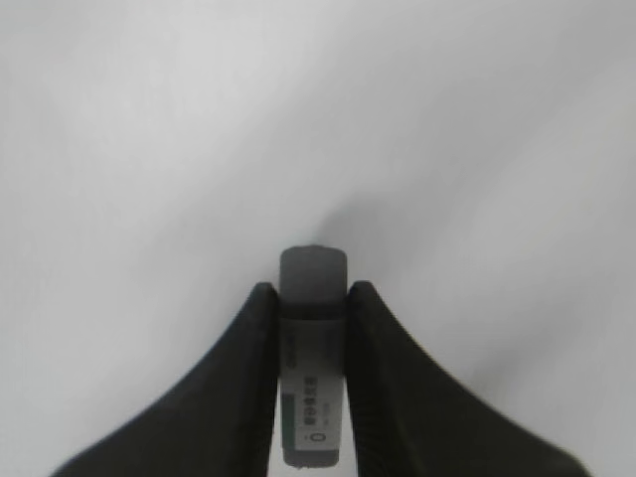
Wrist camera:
Determine the additional camera distance of point (142, 156) over point (364, 326). Report lengths in millimeters. 46
Which is the far one, point (209, 304) or point (316, 445)? point (209, 304)
Give the depth of point (33, 380) relative to the camera. Report lengths in millimeters. 163
Tell me the distance from the viewpoint to point (211, 248). Report lengths in millimeters. 153
need distance point (211, 248) to point (364, 326)
Report lengths in millimeters. 73
Give me the direct distance from point (33, 380) to point (316, 445). Report lengths in millimeters. 101
Give the 3D distance separating point (492, 58) and point (142, 156). Report lengths in millimeters. 104
